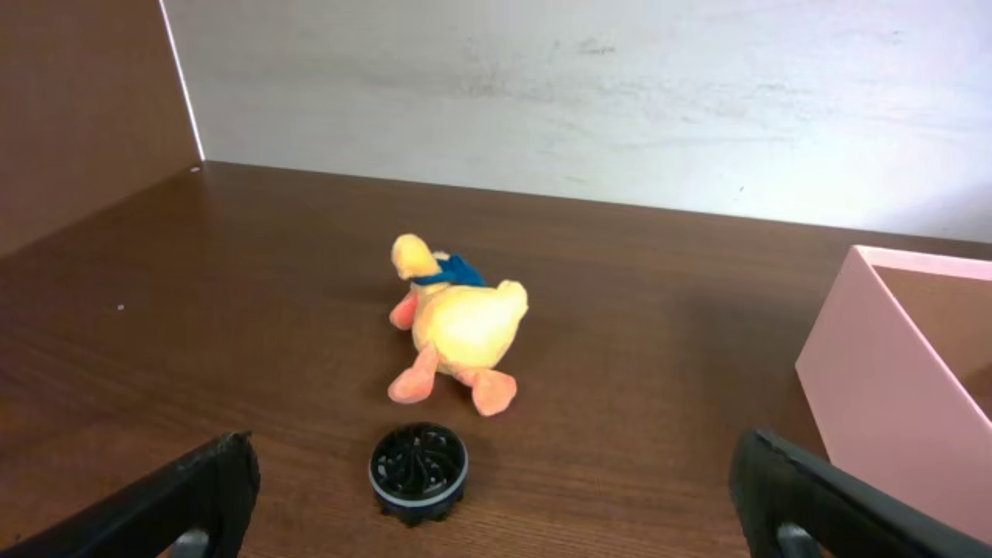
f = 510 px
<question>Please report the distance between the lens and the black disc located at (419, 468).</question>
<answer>25.8 centimeters</answer>
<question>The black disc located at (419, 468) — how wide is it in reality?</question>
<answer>5.0 centimeters</answer>
